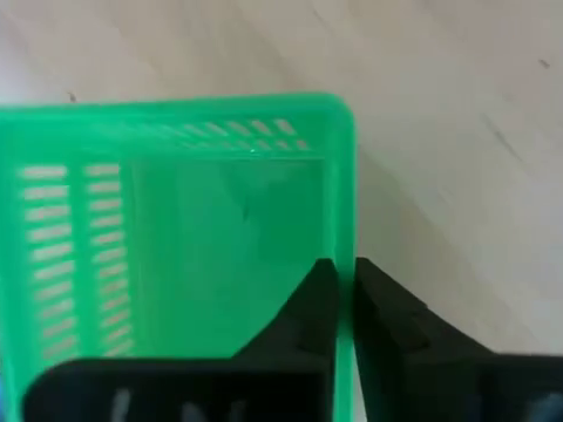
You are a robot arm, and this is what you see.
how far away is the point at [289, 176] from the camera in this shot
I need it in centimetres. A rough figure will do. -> 15
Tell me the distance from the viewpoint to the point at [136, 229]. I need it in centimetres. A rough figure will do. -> 18
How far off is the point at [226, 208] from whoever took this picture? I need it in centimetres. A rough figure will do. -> 16
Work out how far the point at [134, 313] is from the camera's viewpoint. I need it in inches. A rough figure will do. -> 7
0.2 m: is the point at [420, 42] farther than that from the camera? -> no
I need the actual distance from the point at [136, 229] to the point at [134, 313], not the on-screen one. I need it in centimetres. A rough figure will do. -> 4
